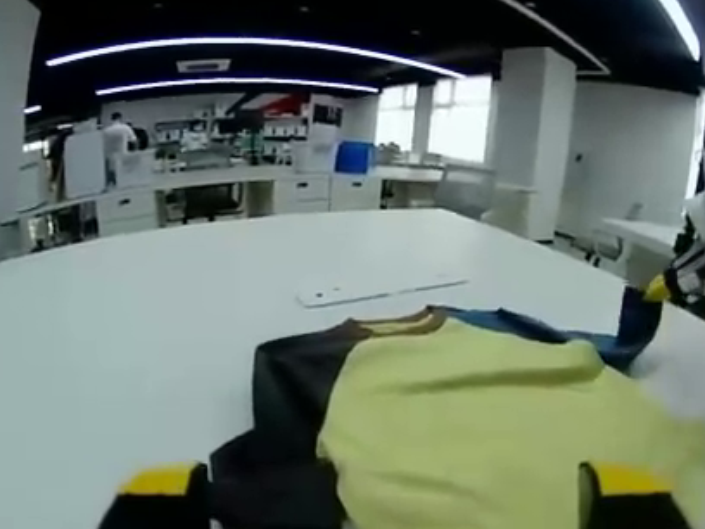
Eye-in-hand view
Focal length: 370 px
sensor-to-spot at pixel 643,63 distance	3.05 m.
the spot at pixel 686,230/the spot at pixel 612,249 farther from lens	The spot at pixel 612,249.
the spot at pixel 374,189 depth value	2.68 m.
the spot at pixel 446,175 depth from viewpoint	2.84 m.
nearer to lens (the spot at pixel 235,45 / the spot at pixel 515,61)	The spot at pixel 515,61.
